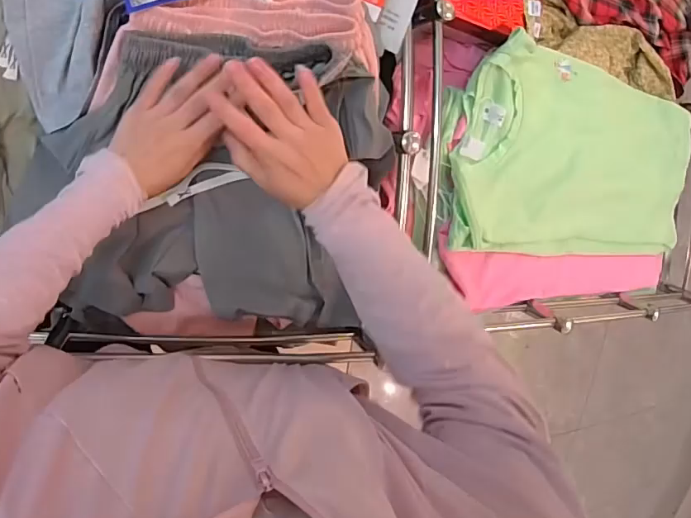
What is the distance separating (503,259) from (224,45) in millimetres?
464

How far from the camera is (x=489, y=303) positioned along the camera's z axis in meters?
0.67

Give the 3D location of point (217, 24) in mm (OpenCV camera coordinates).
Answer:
(-115, -228, 445)

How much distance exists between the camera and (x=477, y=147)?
63.3 centimetres

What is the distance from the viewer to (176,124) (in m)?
0.42

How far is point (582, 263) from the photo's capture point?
2.554ft

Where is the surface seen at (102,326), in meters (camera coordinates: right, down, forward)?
(-0.291, 0.085, 0.562)

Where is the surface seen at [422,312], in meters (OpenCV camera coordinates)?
(0.066, 0.044, 0.423)

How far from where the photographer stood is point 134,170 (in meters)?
0.42

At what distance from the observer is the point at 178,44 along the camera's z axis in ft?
1.41

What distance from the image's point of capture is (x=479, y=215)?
2.080 feet

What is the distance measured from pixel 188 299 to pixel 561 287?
573 millimetres

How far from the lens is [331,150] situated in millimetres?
441

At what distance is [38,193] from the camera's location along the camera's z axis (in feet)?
1.64
